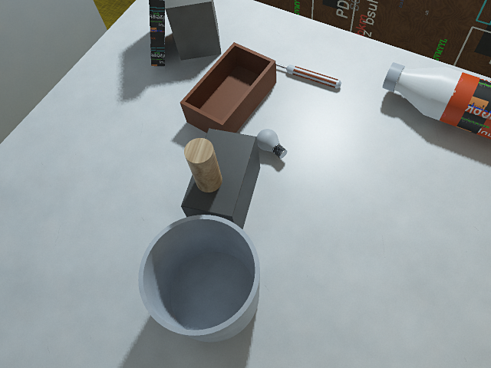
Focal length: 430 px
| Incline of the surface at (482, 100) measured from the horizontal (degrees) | 29 |
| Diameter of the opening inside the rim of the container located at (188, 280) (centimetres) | 9.2 |
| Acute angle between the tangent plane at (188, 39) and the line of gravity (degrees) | 0 |
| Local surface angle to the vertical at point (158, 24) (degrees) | 0 |
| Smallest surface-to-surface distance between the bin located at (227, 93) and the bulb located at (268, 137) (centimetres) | 2.9 |
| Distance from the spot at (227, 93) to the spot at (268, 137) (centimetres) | 9.6 |
